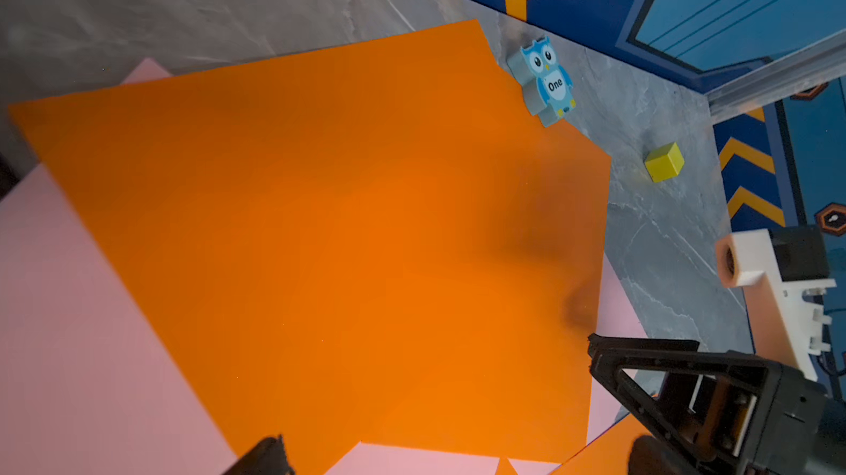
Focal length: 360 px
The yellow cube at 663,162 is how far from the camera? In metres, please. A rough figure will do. 0.43
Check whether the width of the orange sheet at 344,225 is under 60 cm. yes
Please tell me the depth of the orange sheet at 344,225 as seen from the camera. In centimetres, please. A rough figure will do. 23
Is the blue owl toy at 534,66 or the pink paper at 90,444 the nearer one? pink paper
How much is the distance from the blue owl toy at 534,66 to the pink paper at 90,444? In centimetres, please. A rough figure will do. 37
